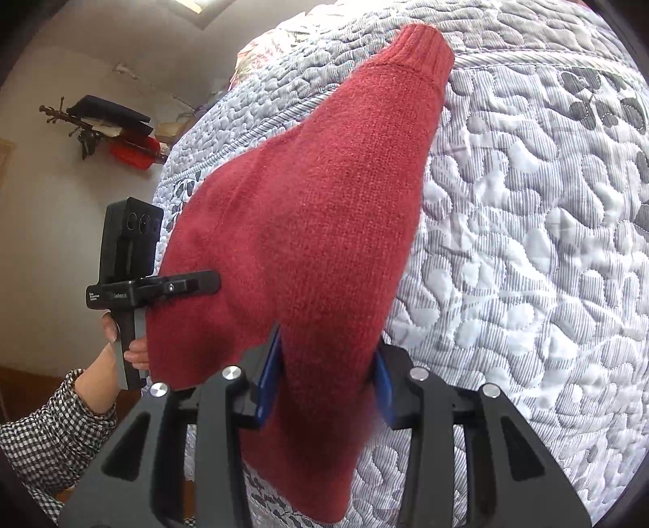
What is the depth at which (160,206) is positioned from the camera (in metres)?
0.41

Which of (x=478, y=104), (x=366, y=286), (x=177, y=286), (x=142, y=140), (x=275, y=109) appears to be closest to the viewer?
(x=366, y=286)

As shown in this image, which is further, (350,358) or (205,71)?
(205,71)

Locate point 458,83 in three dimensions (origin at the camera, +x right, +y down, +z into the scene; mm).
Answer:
(98, -133, 124)

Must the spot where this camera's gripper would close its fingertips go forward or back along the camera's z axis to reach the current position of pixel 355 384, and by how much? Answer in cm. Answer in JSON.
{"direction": "back", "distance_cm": 3.3}

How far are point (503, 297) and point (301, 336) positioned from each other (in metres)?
0.11

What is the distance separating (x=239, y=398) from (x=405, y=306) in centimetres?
10.8

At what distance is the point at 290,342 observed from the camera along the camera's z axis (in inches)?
3.91

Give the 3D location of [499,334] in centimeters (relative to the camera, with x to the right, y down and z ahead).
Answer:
(9.7, 3.8, 10.8)

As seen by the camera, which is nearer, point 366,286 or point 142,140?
point 366,286

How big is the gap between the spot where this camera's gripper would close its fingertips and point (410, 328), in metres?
0.05

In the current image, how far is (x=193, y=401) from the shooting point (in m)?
0.07

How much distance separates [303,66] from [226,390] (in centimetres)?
27.1

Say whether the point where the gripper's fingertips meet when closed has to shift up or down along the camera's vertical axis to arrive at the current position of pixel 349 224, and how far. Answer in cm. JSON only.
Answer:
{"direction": "up", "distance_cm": 5.2}

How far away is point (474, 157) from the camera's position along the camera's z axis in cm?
12.6

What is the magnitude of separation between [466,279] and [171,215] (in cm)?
41.2

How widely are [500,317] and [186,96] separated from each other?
2.83 metres

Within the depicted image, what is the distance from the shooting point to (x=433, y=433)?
5.2 cm

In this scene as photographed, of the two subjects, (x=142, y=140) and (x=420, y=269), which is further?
(x=142, y=140)

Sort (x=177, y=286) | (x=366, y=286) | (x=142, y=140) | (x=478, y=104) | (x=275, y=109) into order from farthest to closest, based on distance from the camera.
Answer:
(x=142, y=140) > (x=275, y=109) > (x=177, y=286) > (x=478, y=104) > (x=366, y=286)

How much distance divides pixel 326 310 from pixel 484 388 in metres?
0.07

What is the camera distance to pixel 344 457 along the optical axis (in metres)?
0.10

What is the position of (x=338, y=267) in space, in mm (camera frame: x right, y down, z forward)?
(5, 1, 90)

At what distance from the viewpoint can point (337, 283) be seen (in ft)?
0.30

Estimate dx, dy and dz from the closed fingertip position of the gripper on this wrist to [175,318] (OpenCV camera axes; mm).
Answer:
(-117, 4, 36)

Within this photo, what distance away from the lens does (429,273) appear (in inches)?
5.49

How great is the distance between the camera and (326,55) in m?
0.17
